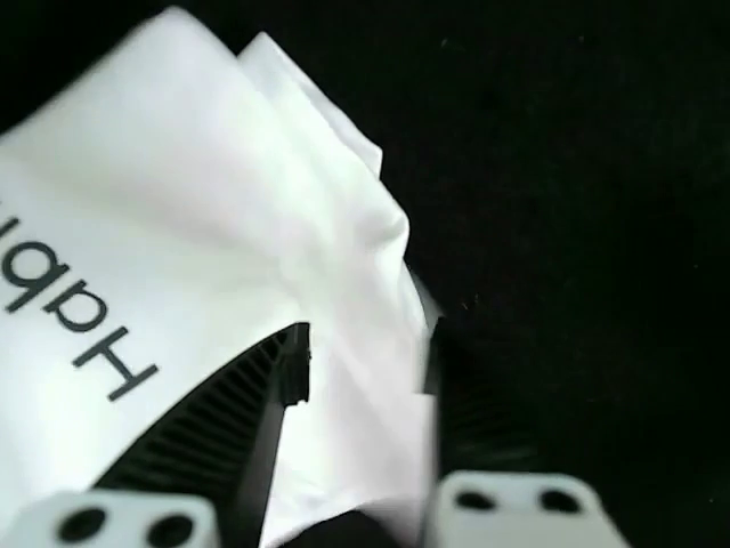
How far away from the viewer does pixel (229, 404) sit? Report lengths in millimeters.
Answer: 102 mm.
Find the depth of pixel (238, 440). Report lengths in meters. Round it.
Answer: 0.09 m.
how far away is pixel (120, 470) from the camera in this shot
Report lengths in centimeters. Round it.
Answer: 8 cm.
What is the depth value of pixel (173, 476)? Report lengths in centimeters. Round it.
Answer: 8 cm.
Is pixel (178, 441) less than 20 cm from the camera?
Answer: Yes.
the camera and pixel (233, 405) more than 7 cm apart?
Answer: Yes.
